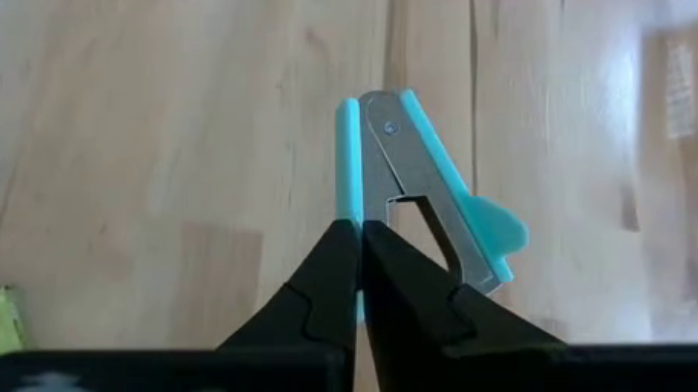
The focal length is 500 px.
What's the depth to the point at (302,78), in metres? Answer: Depth: 0.206m.
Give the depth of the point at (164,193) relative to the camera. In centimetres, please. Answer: It's 17.6cm away.
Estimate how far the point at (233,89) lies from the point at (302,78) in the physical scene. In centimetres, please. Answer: I'd say 3.0cm.
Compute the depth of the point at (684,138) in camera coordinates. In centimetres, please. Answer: The point at (684,138) sits about 26.8cm away.
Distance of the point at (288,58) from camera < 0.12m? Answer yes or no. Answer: no
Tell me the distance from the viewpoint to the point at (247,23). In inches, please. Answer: It's 8.0in away.
